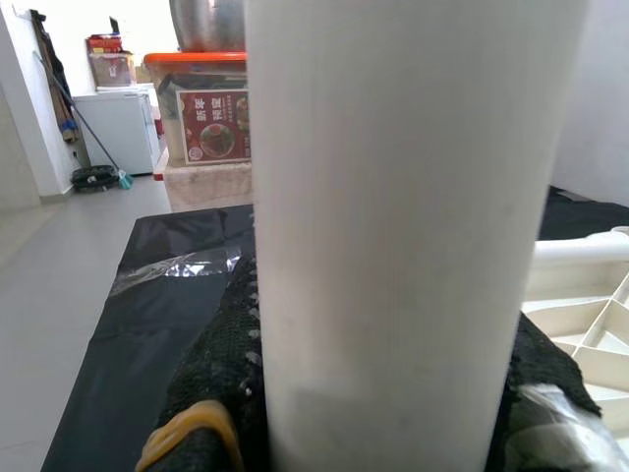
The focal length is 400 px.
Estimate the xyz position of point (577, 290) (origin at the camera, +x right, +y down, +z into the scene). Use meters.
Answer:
(0.248, 0.056, 0.379)

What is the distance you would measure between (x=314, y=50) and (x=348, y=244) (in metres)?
0.025

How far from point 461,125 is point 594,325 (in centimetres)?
39.5

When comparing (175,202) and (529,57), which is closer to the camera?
(529,57)

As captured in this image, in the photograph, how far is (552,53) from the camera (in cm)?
4.8

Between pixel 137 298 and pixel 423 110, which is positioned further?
pixel 137 298

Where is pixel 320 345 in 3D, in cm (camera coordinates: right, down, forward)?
(0.1, 1.7, 5.8)

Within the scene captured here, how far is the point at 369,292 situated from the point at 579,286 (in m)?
0.406

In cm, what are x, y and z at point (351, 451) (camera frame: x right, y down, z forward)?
(0.5, 3.2, 5.8)

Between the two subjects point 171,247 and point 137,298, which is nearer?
point 137,298

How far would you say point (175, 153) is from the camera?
1019 millimetres

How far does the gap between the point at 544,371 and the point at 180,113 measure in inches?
39.98

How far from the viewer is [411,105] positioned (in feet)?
0.156

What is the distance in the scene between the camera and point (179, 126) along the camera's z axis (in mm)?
980

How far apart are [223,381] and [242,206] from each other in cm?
66.5

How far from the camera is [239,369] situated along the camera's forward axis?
0.061 m

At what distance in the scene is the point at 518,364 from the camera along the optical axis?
0.066 meters

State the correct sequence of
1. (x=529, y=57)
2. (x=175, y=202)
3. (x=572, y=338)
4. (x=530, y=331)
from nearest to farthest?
1. (x=529, y=57)
2. (x=530, y=331)
3. (x=572, y=338)
4. (x=175, y=202)

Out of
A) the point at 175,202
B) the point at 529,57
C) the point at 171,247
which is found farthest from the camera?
the point at 175,202

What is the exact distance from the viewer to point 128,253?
554mm

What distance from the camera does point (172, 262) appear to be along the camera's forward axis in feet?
1.709

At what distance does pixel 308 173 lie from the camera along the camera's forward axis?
54mm
